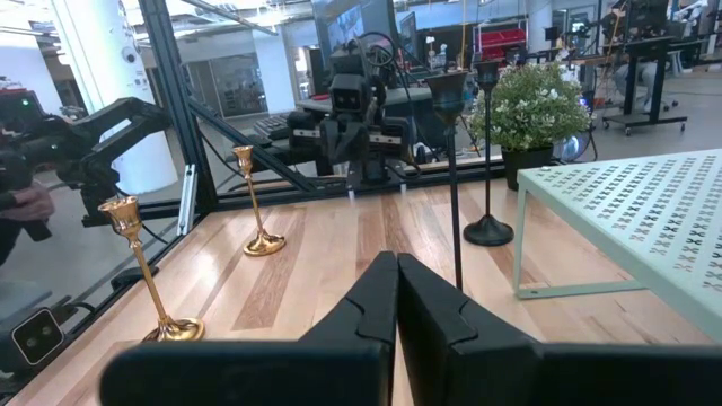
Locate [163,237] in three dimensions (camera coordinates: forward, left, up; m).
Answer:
(0.664, 0.359, -0.059)

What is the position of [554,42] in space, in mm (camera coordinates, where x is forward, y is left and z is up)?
(4296, -2283, 1914)

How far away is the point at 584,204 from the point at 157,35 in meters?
0.72

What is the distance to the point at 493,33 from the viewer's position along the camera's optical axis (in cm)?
442.1

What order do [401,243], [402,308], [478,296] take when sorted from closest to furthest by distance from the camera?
[402,308]
[478,296]
[401,243]

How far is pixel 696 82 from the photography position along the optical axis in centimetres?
457.6

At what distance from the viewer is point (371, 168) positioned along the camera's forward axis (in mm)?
736

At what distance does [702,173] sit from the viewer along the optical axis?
27.7 centimetres

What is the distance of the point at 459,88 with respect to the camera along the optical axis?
0.845 ft

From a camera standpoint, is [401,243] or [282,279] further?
[401,243]

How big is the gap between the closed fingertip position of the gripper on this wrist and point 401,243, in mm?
419

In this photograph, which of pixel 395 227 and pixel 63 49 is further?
pixel 63 49

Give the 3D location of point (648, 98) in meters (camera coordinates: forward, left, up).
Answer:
(3.880, -3.064, 1.130)

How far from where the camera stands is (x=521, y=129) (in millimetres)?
573

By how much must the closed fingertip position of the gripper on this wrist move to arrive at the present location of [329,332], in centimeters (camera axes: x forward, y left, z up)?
(-4.8, 1.6, -0.3)

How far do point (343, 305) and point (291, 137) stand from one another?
0.56 meters

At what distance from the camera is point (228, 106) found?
4163 mm

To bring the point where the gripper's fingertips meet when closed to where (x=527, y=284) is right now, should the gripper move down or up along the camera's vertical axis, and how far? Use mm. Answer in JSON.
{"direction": "down", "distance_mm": 68}

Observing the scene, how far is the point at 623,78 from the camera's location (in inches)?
153.24

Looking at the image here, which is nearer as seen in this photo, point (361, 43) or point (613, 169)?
point (613, 169)

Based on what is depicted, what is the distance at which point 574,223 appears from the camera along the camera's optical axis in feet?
0.80

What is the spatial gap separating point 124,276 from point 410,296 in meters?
0.56

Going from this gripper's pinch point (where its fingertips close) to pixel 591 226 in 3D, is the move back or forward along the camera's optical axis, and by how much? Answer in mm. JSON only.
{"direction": "forward", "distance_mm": 114}

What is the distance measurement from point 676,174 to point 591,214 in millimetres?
109

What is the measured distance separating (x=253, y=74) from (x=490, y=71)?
162.62 inches

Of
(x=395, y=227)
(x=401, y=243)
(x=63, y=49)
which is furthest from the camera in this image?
(x=63, y=49)

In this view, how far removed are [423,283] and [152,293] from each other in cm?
35.4
